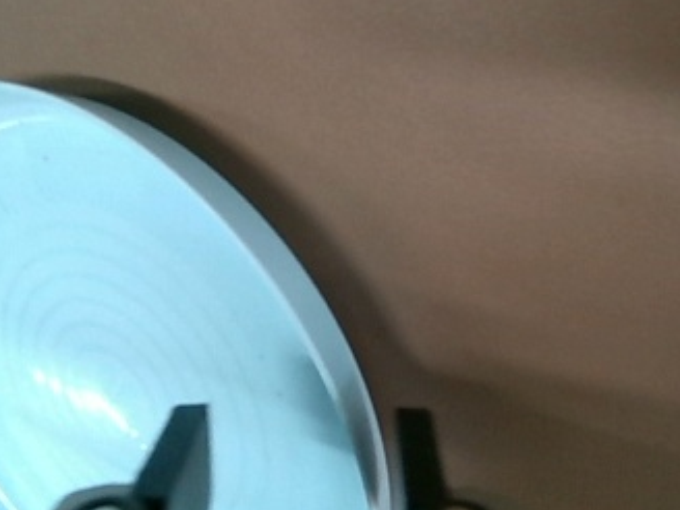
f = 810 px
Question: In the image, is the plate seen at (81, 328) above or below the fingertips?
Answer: Above.

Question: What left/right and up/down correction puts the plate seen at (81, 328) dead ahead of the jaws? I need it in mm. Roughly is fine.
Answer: Left by 62 mm, then up by 10 mm.

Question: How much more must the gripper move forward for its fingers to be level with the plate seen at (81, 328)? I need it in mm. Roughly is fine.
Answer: 52 mm.

